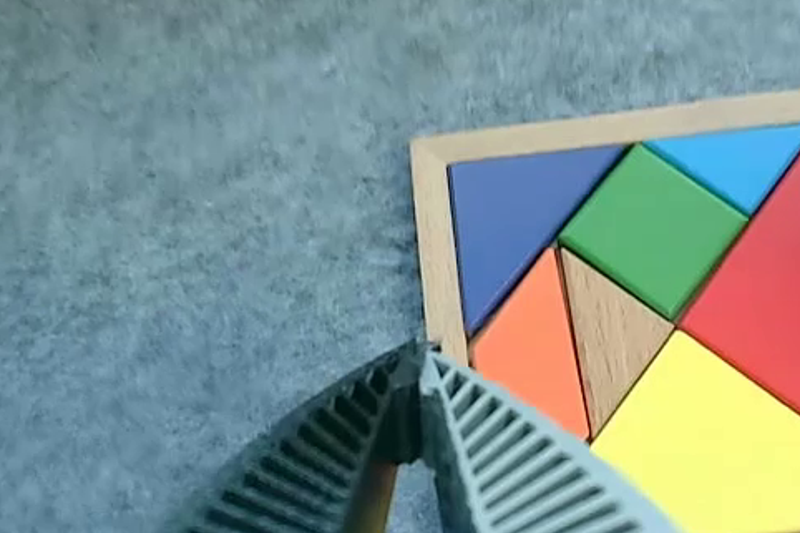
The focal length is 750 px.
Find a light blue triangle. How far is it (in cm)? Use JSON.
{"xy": [742, 163], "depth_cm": 19.8}
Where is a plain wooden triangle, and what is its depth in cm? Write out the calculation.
Position in the image: (619, 334)
Edge pixels: (576, 343), (673, 327)
Size in the image = sqrt((673 - 576)**2 + (343 - 327)**2) = 98 px
True size ~ 2.4 cm
Distance = focal length * true size / size in the image = 750 * 2.4 / 98 = 18.4 cm
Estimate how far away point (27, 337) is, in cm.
20.5
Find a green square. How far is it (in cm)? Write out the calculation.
Position in the image: (649, 229)
Edge pixels: (596, 190), (709, 269)
Size in the image = sqrt((709 - 596)**2 + (269 - 190)**2) = 138 px
True size ~ 3.5 cm
Distance = focal length * true size / size in the image = 750 * 3.5 / 138 = 19.0 cm
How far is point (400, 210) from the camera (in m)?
0.211
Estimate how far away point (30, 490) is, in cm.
19.1
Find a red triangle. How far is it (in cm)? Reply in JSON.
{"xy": [785, 309], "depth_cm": 18.5}
